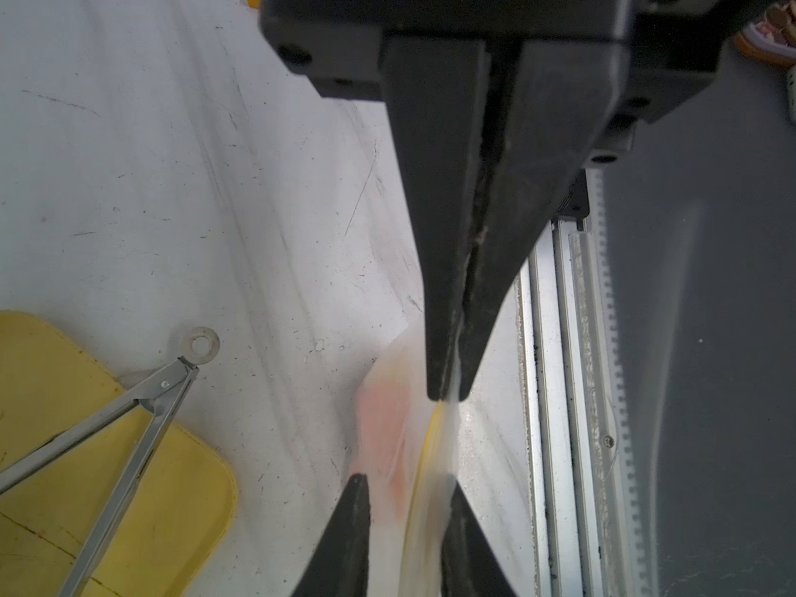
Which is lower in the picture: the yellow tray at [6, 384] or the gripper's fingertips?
The gripper's fingertips.
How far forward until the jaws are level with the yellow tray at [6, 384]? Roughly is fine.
~12 cm.
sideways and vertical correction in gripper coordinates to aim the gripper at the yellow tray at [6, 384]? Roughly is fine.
Left by 26 cm, down by 6 cm.
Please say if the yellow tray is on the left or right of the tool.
Left.
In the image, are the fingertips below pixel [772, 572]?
No.
